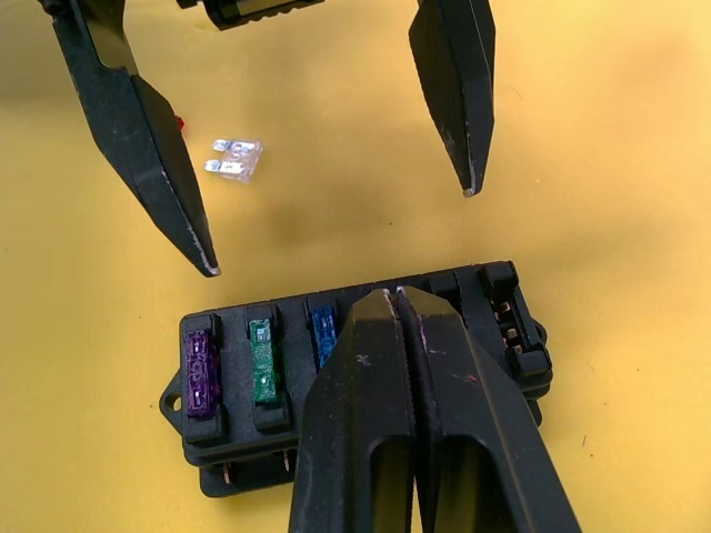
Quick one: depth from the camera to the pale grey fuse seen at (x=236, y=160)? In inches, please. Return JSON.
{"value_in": 6.5}
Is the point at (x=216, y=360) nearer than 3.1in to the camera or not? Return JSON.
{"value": false}
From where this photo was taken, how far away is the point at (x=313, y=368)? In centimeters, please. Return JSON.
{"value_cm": 11.6}
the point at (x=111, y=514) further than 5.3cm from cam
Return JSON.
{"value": true}
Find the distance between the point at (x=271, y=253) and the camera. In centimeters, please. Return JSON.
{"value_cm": 15.4}
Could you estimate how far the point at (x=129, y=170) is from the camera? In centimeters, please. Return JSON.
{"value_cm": 10.2}
